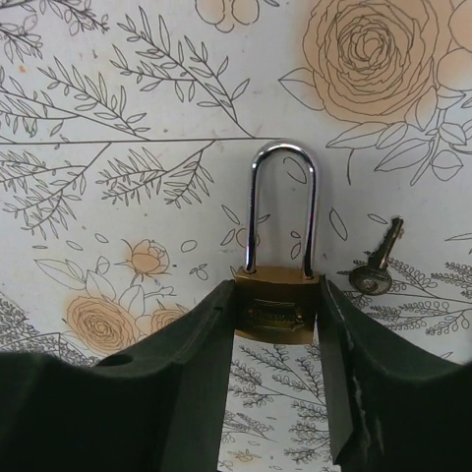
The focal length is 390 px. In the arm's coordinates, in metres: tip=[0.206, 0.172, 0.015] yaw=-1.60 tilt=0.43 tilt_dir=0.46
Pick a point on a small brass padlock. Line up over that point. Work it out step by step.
Small brass padlock: pixel (276, 297)
Where the gripper would land: (277, 289)
Offset right in the image: about 0.001 m
Offset up in the image: about 0.001 m
Image right, in the arm's axes = (cos(yaw), sin(yaw)) = (cos(-1.60), sin(-1.60)) = (-0.029, -1.000)
Image up, in the arm's axes = (-sin(yaw), cos(yaw)) = (1.000, -0.029)
Move = offset right * image right + offset up * image up = 0.001 * (-0.029, -1.000) + 0.001 * (1.000, -0.029) = (0.001, -0.001) m
Goal = tip + move = (0.206, 0.172) + (0.001, -0.001) = (0.207, 0.171) m
Length of the move = sqrt(0.001^2 + (-0.001)^2) = 0.001 m
Lined up before moving (within 0.02 m)? 0.001 < 0.02, so yes
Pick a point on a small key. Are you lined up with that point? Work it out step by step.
Small key: pixel (371, 277)
Where the gripper would land: (277, 289)
Offset right in the image: about 0.035 m
Offset up in the image: about 0.007 m
Image right, in the arm's axes = (cos(yaw), sin(yaw)) = (cos(-1.60), sin(-1.60)) = (-0.029, -1.000)
Image up, in the arm's axes = (-sin(yaw), cos(yaw)) = (1.000, -0.029)
Move = offset right * image right + offset up * image up = 0.035 * (-0.029, -1.000) + 0.007 * (1.000, -0.029) = (0.006, -0.035) m
Goal = tip + move = (0.206, 0.172) + (0.006, -0.035) = (0.212, 0.137) m
Length of the move = sqrt(0.006^2 + (-0.035)^2) = 0.036 m
Lined up (within 0.02 m)? 0.036 >= 0.02, so no
